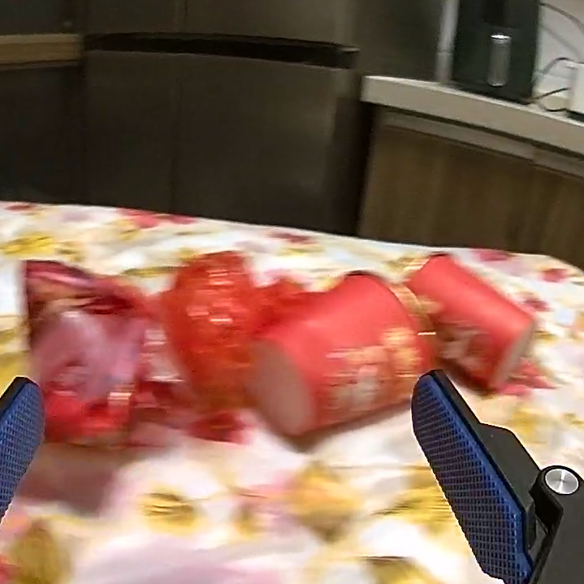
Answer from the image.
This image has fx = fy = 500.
For my lab report, what is the width of the red paper cup at [349, 356]? Answer: In reality, the red paper cup at [349, 356] is 6.2 centimeters wide.
